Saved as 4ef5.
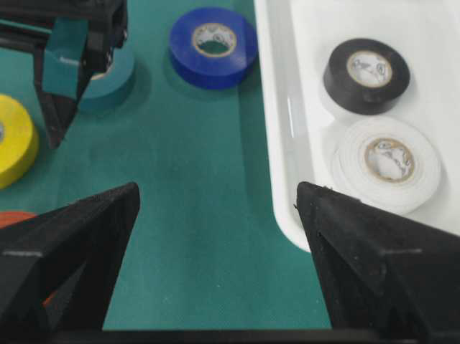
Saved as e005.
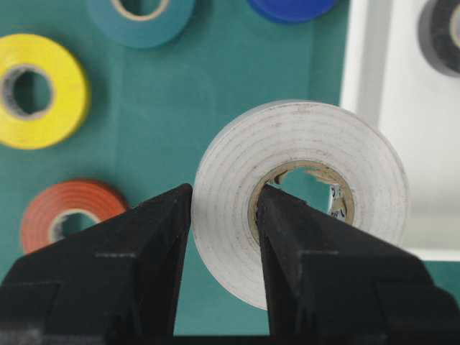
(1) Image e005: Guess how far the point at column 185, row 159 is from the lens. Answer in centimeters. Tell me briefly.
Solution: Estimated at 32.9 cm.
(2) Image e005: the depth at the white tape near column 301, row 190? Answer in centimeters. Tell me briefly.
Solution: Roughly 34.1 cm.
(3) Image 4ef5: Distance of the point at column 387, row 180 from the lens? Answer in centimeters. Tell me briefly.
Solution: That's 32.8 cm.
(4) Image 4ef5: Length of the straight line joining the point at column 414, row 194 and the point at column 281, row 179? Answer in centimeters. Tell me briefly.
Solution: About 10.0 cm.
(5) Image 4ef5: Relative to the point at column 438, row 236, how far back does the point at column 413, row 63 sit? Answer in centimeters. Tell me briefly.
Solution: The point at column 413, row 63 is 30.4 cm farther back.
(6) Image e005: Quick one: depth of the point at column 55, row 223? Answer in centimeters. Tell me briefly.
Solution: I'd estimate 31.3 cm.
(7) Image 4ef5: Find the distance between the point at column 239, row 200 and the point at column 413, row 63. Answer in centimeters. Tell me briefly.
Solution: Best guess: 20.2 cm.
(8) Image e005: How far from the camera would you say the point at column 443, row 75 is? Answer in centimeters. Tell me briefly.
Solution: Estimated at 32.6 cm.
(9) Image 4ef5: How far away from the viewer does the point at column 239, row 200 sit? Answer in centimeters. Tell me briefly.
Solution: Close to 33.5 cm.
